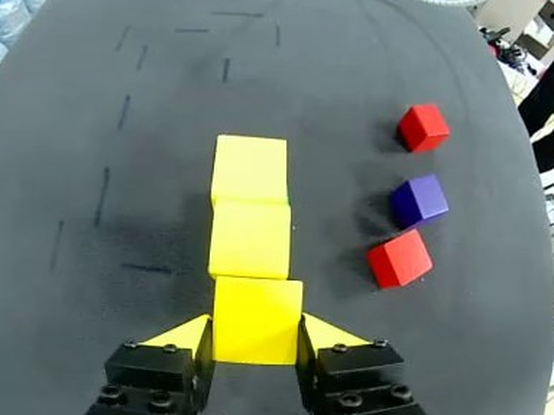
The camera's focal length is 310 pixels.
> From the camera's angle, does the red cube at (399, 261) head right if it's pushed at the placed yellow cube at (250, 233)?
no
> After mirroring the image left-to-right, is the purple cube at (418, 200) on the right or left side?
left
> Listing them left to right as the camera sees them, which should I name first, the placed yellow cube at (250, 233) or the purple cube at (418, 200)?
the placed yellow cube
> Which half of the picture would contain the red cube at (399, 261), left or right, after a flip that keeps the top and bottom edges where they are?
left
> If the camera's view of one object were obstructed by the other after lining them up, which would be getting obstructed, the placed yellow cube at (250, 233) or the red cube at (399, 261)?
the red cube
